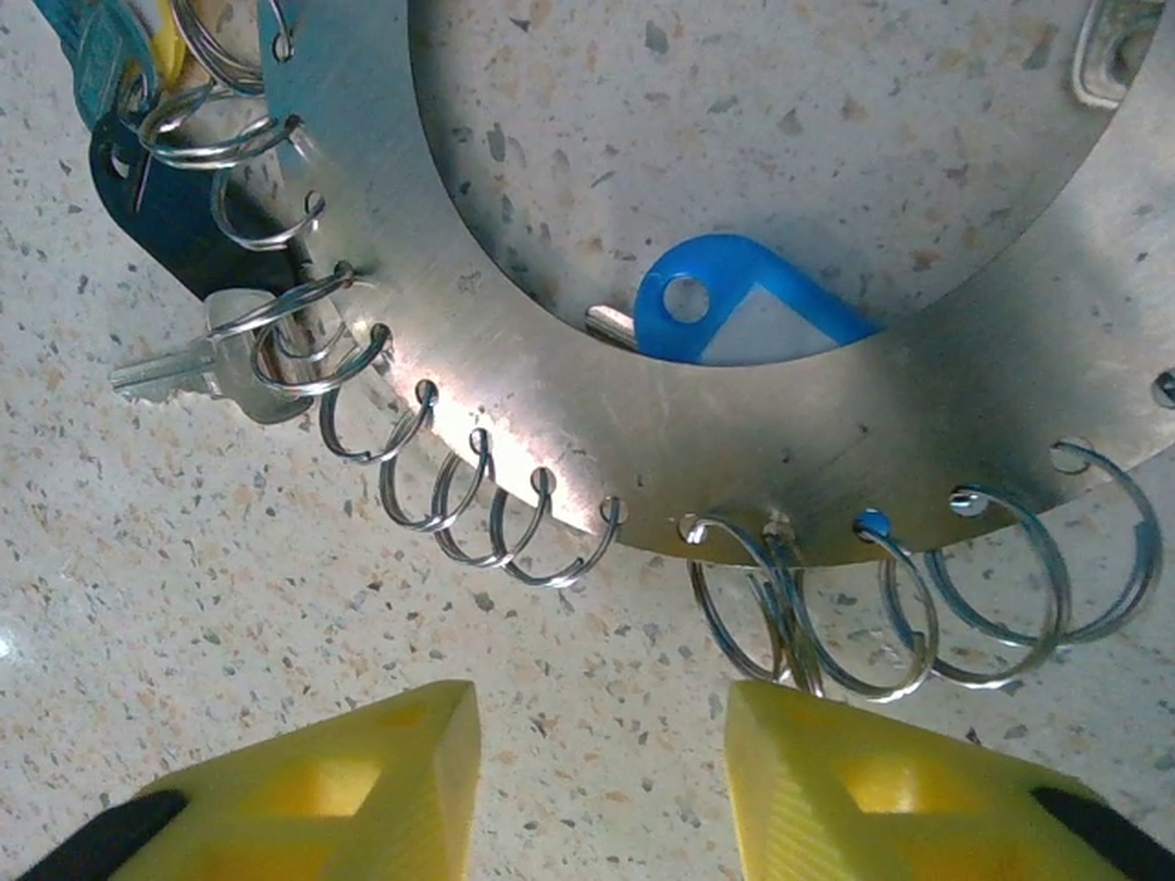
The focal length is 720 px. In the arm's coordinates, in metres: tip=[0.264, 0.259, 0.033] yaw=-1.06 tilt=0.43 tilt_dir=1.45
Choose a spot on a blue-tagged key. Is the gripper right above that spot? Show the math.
Blue-tagged key: pixel (720, 301)
Spot straight below the gripper: (650, 635)
Gap right in the picture ≈ 0.011 m
Gap up in the picture ≈ 0.052 m
Picture right, in the arm's axes = (cos(yaw), sin(yaw)) = (cos(-1.06), sin(-1.06)) = (0.489, -0.872)
Picture up, in the arm's axes = (-sin(yaw), cos(yaw)) = (0.872, 0.489)
Move = gap right × picture right + gap up × picture up = 0.011 × (0.489, -0.872) + 0.052 × (0.872, 0.489) = (0.051, 0.016) m
New position = tip + move = (0.264, 0.259) + (0.051, 0.016) = (0.315, 0.275) m
Distance to move = √(0.051² + 0.016²) = 0.053 m
Lined up (within 0.02 m)? 0.053 ≥ 0.02, so no
